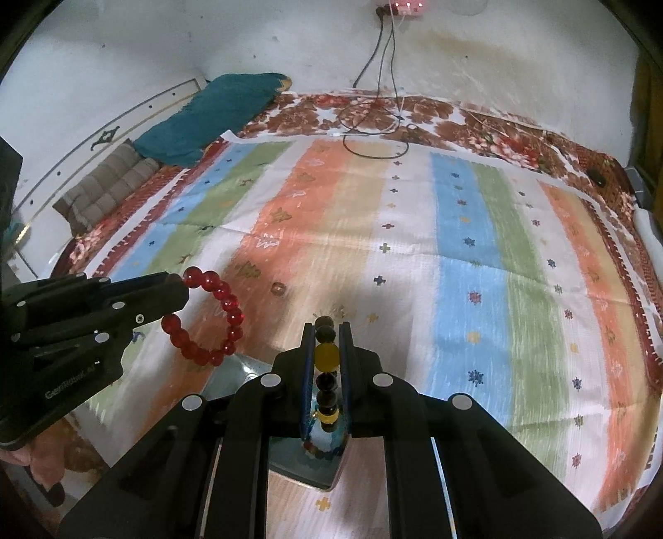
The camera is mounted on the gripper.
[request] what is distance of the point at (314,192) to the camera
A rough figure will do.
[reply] 491 millimetres.
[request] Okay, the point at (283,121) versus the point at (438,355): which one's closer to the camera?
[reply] The point at (438,355).
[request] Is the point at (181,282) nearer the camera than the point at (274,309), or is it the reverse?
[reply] The point at (181,282).
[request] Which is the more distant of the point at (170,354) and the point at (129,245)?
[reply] The point at (129,245).
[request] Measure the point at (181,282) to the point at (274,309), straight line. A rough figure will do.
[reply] 202 millimetres.
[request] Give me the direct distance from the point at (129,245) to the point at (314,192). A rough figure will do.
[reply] 435 millimetres.
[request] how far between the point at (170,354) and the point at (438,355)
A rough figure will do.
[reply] 342 millimetres.
